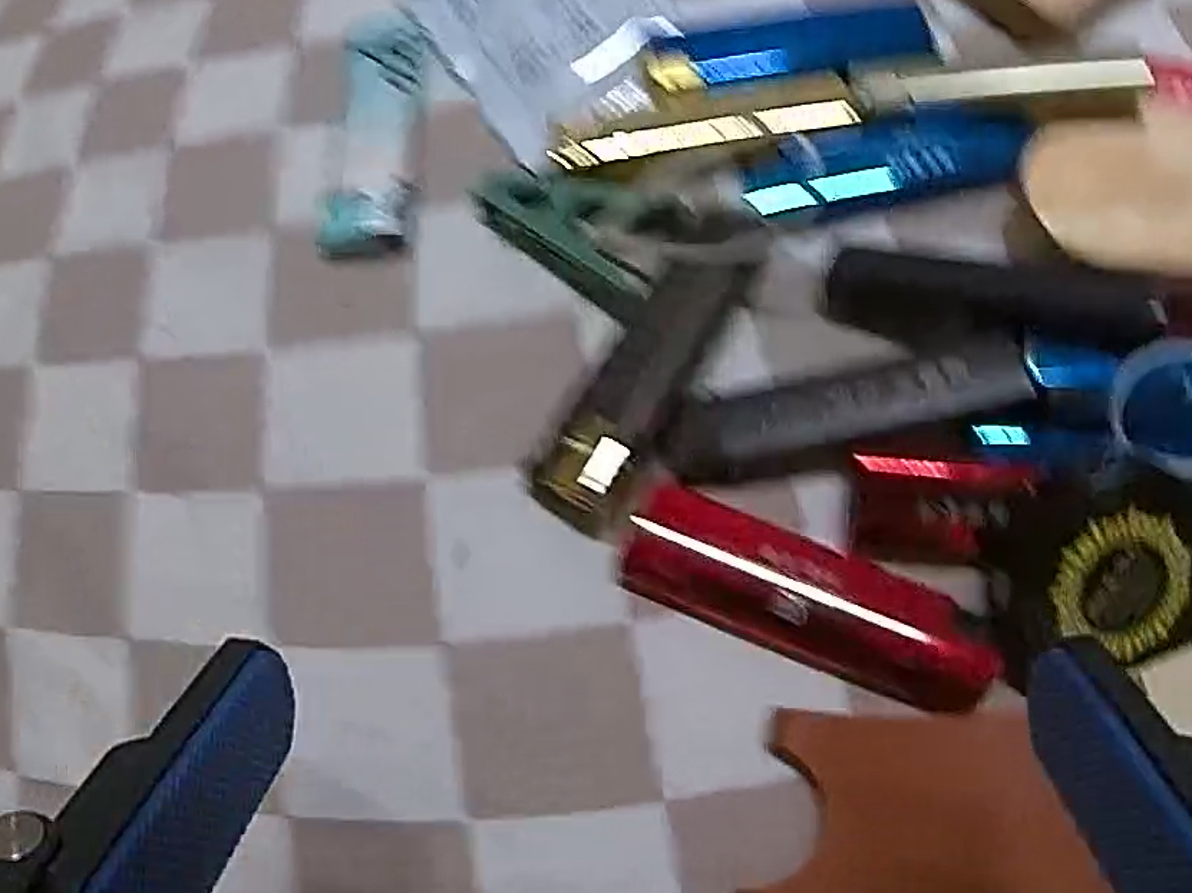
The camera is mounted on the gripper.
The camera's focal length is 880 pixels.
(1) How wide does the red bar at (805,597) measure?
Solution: 24 millimetres.
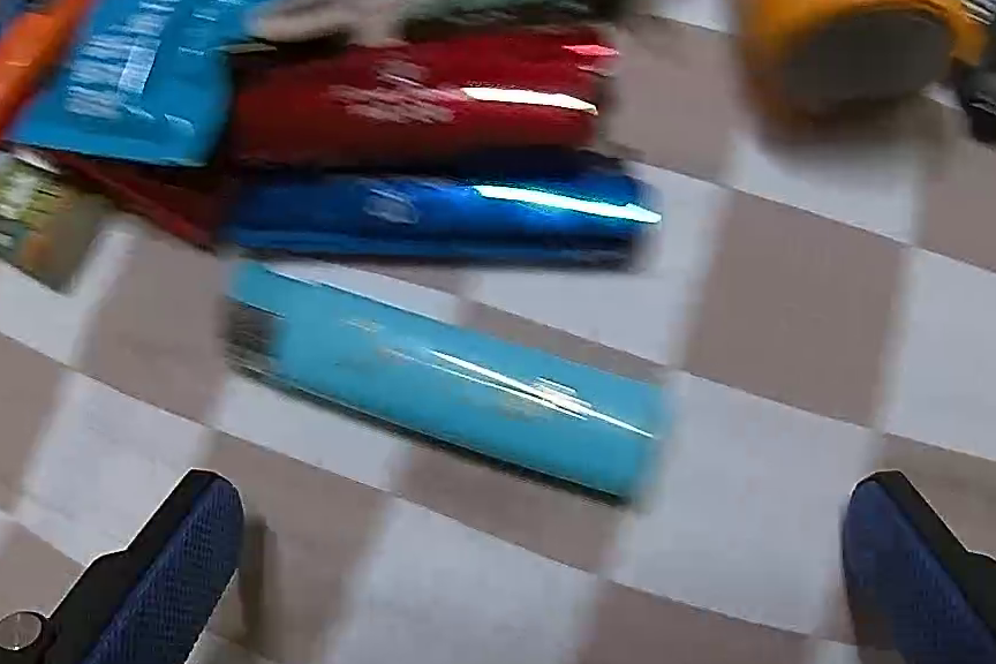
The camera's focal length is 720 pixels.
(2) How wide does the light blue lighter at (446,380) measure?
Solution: 21 millimetres.
